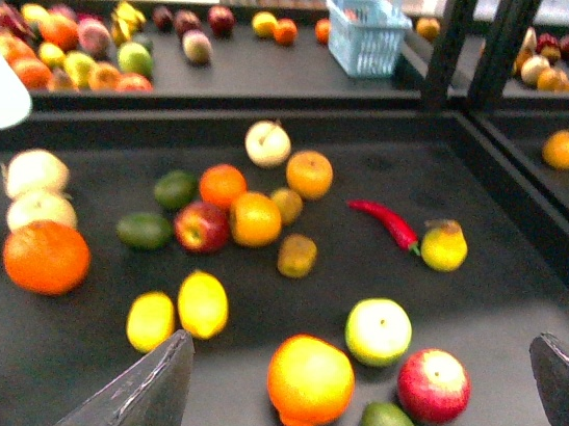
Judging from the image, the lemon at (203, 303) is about nine centimetres long.
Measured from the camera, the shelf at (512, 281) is sixty-nine centimetres away.
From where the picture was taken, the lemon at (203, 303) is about fifty-two centimetres away.
